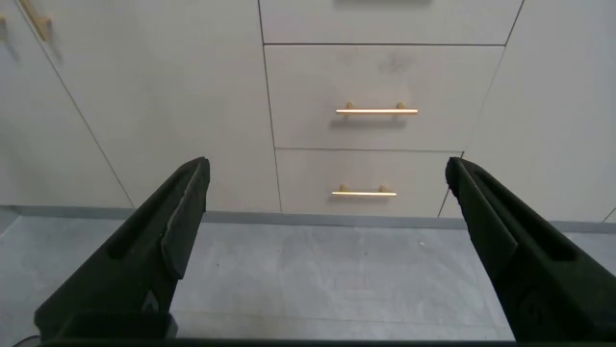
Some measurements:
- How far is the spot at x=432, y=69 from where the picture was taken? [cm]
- Seen from the camera, the spot at x=432, y=69 lies at a depth of 51 cm.
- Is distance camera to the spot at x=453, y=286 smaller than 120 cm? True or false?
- True
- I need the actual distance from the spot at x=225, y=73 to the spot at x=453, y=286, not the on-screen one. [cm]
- Straight-line distance, the spot at x=225, y=73 to the spot at x=453, y=286: 67 cm.
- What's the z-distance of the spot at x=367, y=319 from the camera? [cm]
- The spot at x=367, y=319 appears at a camera distance of 68 cm.
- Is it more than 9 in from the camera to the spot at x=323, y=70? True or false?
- True
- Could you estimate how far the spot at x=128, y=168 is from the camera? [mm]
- The camera is separated from the spot at x=128, y=168 by 691 mm.
